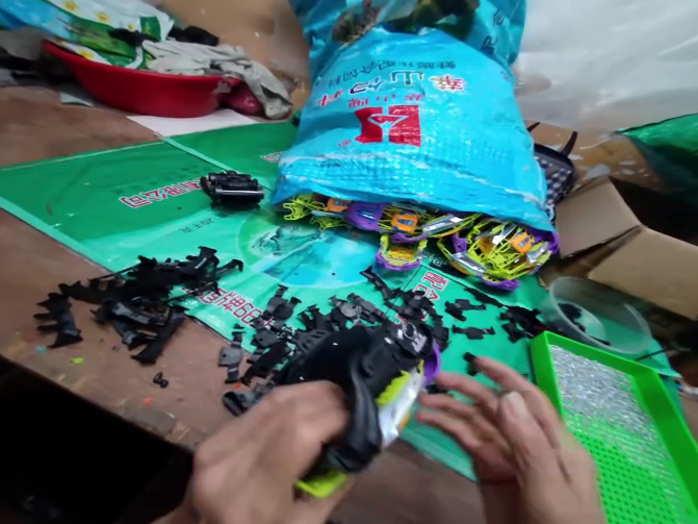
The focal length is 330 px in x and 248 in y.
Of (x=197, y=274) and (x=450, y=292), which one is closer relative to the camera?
(x=197, y=274)

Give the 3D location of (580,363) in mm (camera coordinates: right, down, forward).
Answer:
(292, 169, 424)

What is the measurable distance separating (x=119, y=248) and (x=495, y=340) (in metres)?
0.496

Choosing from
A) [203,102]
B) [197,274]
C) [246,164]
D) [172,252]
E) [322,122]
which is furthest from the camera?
[203,102]

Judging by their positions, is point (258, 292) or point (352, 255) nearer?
point (258, 292)

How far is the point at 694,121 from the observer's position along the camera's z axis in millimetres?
462

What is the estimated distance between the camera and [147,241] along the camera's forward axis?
41.0cm

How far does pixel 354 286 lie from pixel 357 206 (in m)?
0.155

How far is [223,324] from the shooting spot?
1.113 ft

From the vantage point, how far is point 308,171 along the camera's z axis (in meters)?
0.457

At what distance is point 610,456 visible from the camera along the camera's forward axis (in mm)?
339

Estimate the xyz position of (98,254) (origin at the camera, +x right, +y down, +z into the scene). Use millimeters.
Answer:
(-292, -13, 375)

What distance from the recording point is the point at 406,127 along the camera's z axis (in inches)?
17.90

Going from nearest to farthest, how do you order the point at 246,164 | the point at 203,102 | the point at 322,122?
the point at 322,122
the point at 246,164
the point at 203,102

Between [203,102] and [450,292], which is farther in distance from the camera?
[203,102]

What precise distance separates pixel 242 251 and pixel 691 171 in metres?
0.714

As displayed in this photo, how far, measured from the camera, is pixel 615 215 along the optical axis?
1.632 ft

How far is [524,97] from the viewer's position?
63.7 centimetres

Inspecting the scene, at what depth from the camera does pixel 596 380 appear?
410 millimetres

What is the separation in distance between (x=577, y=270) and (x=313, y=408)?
513 mm

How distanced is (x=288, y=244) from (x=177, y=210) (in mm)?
176

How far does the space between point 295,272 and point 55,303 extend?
0.243 m

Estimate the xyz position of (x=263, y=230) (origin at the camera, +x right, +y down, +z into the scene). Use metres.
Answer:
(-0.130, -0.064, 0.482)
